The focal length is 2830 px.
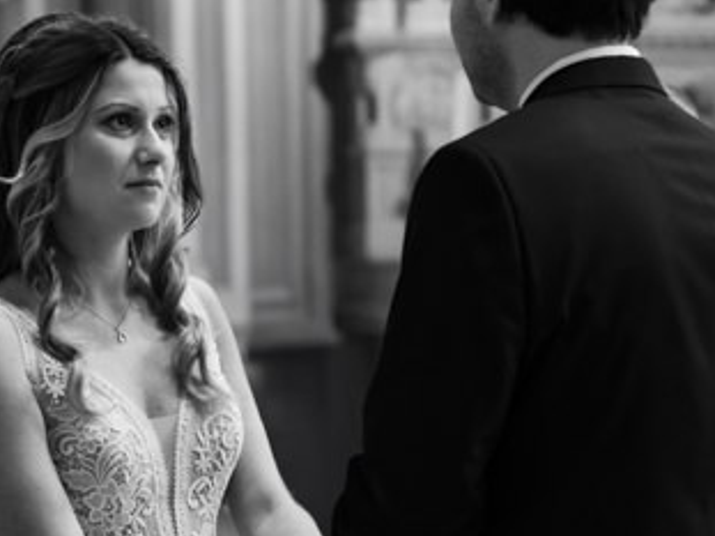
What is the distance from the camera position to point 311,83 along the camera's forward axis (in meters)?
12.8

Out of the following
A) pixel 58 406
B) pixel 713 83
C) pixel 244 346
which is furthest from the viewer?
pixel 713 83

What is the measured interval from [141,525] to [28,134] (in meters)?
0.48

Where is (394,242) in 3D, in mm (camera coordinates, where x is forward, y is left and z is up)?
(12718, -165, 114)

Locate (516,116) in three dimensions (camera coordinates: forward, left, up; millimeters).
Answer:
(2675, -149, 143)

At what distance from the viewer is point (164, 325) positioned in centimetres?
344

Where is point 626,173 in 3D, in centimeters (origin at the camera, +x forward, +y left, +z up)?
(267, -25, 9)

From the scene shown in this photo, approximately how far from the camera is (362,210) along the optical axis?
12708 mm

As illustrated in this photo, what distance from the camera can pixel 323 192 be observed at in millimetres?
12782

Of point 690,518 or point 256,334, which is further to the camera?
point 256,334

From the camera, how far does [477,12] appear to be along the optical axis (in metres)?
2.73

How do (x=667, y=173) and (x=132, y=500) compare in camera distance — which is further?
(x=132, y=500)

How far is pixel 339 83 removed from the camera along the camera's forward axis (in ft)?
42.2

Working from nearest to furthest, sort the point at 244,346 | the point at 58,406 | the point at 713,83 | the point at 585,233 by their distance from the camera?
the point at 585,233 < the point at 58,406 < the point at 244,346 < the point at 713,83

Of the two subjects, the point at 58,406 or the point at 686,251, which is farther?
the point at 58,406

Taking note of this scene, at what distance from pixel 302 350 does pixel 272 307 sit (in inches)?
9.5

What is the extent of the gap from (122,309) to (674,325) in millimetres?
957

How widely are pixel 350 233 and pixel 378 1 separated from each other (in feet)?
3.47

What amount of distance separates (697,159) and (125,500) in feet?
3.05

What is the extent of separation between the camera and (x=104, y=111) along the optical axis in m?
3.31

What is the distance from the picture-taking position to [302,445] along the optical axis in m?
12.6

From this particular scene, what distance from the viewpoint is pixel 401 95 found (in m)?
12.8

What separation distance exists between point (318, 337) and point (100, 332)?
9.20 metres
